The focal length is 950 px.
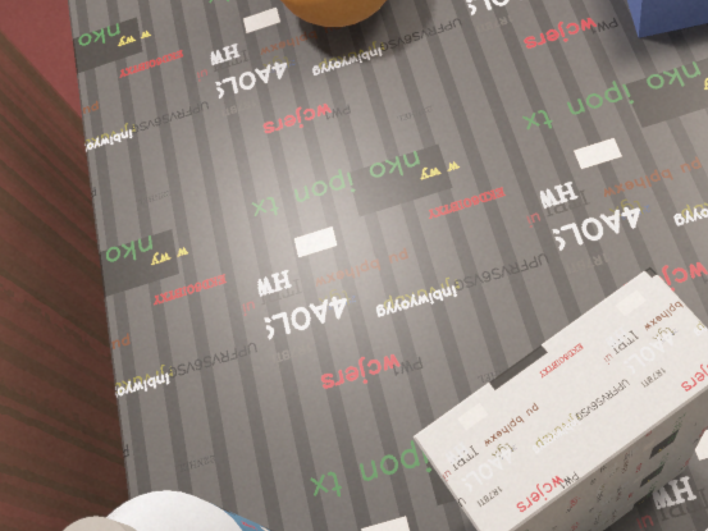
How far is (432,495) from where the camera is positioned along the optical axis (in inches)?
17.90

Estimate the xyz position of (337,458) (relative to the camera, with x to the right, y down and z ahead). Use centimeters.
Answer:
(-0.8, 9.4, 47.1)

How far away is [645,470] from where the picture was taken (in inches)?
13.68

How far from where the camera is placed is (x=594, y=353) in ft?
0.949

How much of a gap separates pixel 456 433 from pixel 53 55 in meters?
1.712

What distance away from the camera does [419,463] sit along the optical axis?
1.514ft

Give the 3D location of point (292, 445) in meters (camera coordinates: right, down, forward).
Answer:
(-0.030, 0.089, 0.478)

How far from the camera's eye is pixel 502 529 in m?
0.276

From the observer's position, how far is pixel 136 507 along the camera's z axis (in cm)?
34.1

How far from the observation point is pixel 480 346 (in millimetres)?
476

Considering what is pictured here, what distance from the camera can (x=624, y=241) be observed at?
0.481m

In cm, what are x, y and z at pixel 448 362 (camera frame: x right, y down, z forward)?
(4.7, 4.8, 47.7)

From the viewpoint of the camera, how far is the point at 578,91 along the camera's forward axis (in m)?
0.518
